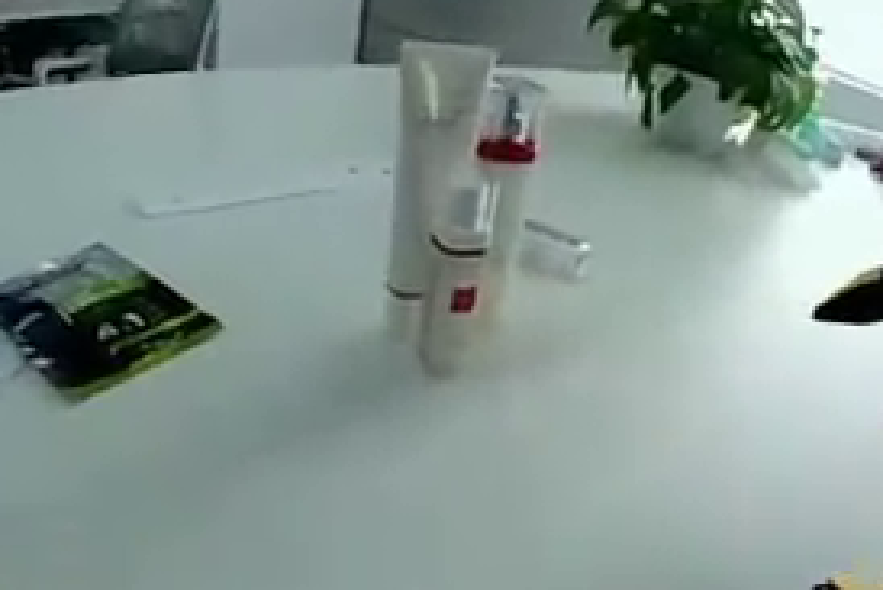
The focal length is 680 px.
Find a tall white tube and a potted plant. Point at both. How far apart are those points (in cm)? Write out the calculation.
Tall white tube: pixel (439, 75), depth ≈ 36.5 cm
Potted plant: pixel (720, 46), depth ≈ 94.0 cm
Offset in the image plane ≈ 53.7 cm
Depth offset = 94.0 - 36.5 = 57.5 cm
Distance = √(offset in the image plane² + depth offset²) = √(53.7² + 57.5²) = 78.7 cm
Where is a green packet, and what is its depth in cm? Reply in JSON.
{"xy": [95, 320], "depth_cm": 40.4}
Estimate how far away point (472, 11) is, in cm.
333.9
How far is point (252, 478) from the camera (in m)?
0.312
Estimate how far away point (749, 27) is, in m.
0.918
